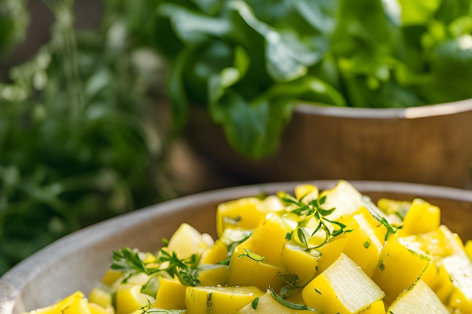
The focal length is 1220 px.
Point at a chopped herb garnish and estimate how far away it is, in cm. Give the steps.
Position in the image: (317, 216)
Opposite edges: (281, 193), (334, 238)
Size in pixels = sqrt((334 - 281)**2 + (238 - 193)**2) = 70 px
Real size ~ 2.8 cm
Depth = focal length * real size / size in pixels = 1220 * 2.8 / 70 = 48.8 cm
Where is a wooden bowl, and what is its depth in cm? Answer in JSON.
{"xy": [388, 134], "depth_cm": 64.1}
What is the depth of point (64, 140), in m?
0.719
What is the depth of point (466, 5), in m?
0.705
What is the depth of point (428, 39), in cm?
69.2
